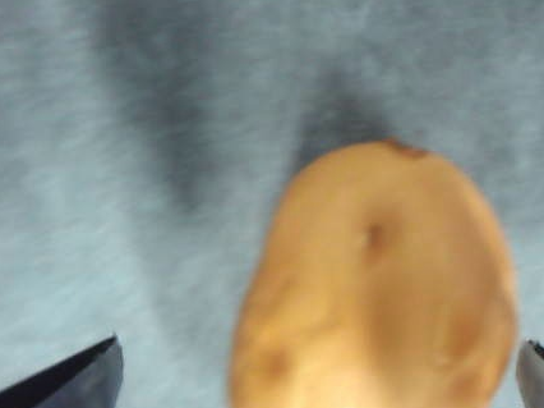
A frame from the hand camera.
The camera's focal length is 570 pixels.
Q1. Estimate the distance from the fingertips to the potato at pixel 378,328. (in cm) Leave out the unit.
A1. 1.9

